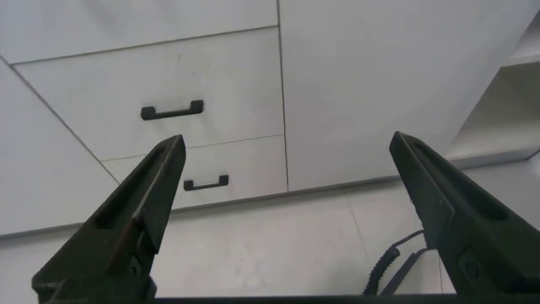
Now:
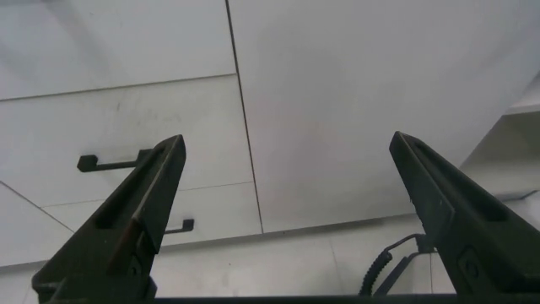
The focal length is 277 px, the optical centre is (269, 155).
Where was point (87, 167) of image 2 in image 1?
[147, 116]
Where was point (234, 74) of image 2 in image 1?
[275, 26]
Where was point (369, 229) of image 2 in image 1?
[383, 192]
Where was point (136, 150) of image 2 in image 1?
[188, 101]
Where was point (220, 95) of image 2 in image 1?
[263, 47]
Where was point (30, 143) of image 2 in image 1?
[104, 95]
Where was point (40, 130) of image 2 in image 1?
[114, 81]
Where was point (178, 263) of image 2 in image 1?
[209, 225]
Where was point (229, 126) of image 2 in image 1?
[267, 76]
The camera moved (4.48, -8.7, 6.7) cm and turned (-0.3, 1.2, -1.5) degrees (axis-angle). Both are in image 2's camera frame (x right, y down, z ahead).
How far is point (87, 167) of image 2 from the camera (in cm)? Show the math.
In image 1: (147, 116)
Lens distortion: small
With the camera's turn undone = (147, 116) rotated by (0.3, -1.2, 1.5) degrees = (141, 111)
Parallax in y = 111 - 167 = -56 px
Pixels from centre = 111 - 155 = -44 px
Depth = (focal length · move down - pixels from centre · move ahead) / parallax = (277 · (-8.7) - (-44) · 6.7) / (-56) = (-2409.9 - (-294.8)) / (-56) = -2115.1 / (-56) = 37.8 cm
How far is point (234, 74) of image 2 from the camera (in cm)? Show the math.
In image 1: (275, 26)
Lens distortion: small
With the camera's turn undone = (275, 26) rotated by (0.3, -1.2, 1.5) degrees = (273, 24)
Parallax in y = 24 - 74 = -50 px
Pixels from centre = 24 - 155 = -131 px
Depth = (focal length · move down - pixels from centre · move ahead) / parallax = (277 · (-8.7) - (-131) · 6.7) / (-50) = (-2409.9 - (-877.7)) / (-50) = -1532.2 / (-50) = 30.6 cm
